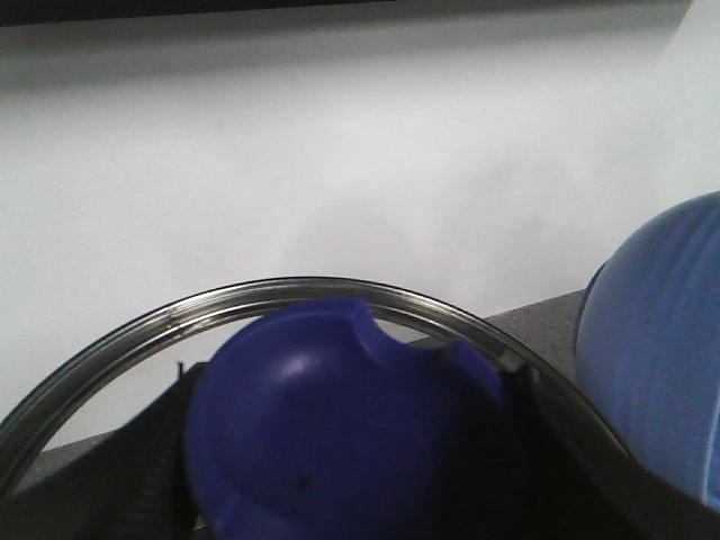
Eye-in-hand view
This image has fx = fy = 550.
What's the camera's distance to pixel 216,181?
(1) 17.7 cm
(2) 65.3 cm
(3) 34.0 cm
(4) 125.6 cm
(3) 34.0 cm
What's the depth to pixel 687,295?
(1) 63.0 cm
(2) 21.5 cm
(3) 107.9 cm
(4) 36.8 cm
(2) 21.5 cm
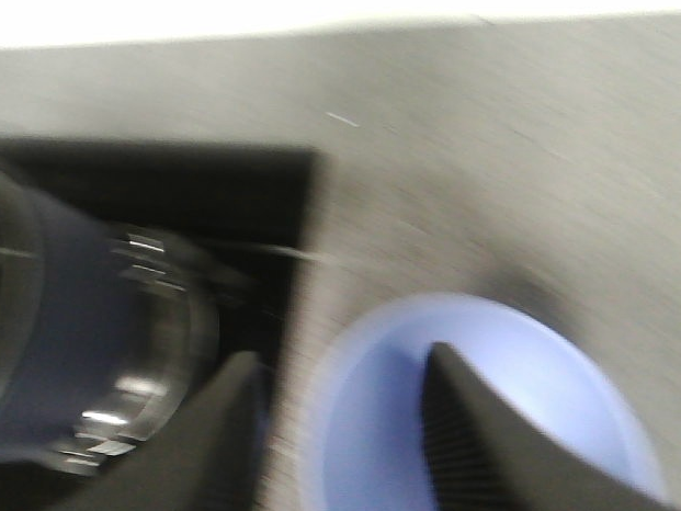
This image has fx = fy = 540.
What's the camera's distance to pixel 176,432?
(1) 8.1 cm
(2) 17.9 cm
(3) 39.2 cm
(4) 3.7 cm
(1) 8.1 cm
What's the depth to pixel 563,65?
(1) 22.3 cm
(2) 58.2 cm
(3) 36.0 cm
(3) 36.0 cm
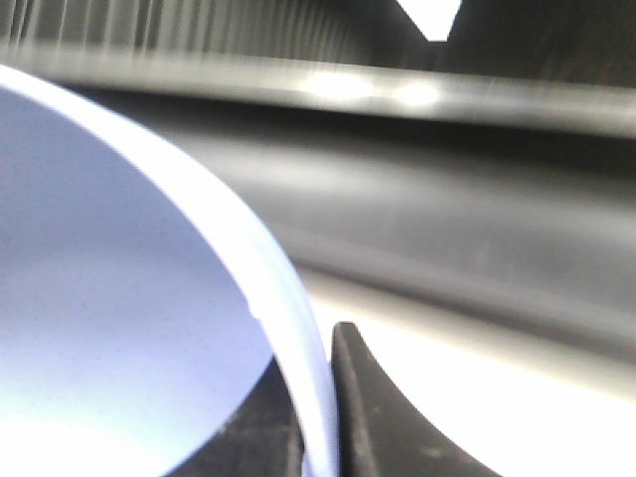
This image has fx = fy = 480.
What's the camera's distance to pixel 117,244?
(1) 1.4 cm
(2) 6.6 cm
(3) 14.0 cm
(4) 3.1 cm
(3) 14.0 cm
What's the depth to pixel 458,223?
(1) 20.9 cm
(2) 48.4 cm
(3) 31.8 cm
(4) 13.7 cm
(3) 31.8 cm
